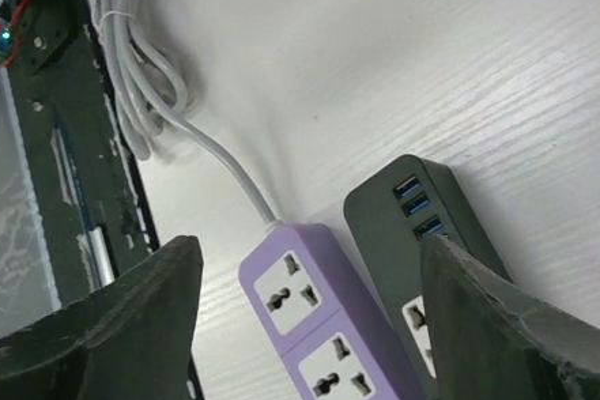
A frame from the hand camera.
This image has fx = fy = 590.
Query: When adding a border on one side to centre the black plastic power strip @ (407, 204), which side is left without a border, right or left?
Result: left
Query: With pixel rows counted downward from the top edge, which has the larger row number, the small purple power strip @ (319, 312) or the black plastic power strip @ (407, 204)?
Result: the small purple power strip
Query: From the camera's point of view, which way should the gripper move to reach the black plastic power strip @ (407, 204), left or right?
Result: right
